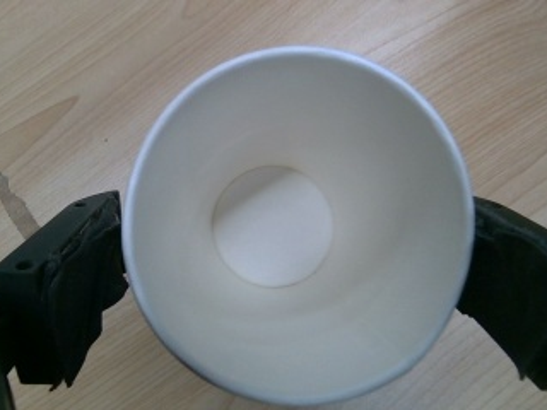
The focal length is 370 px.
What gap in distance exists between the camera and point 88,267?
0.235 feet

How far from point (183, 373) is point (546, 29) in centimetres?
23.2

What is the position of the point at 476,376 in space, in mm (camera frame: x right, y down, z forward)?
(88, 75, 170)

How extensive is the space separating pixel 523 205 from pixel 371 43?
103 millimetres

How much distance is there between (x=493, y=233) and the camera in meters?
0.083

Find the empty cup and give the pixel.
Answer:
(281,222)

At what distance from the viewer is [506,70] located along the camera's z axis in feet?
0.603

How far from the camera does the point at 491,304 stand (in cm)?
8.4

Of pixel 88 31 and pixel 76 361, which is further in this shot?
pixel 88 31

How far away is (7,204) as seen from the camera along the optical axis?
162 millimetres

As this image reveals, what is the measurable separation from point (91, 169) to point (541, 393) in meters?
0.224

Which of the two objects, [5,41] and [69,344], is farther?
[5,41]

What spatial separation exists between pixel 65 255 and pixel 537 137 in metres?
0.202

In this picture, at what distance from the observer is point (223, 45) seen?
0.579 ft

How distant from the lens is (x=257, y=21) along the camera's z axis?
0.586 ft

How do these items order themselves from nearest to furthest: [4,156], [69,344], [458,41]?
[69,344]
[4,156]
[458,41]

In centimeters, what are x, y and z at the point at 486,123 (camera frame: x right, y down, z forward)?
(9.8, -3.8, 18.1)

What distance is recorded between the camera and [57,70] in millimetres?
169
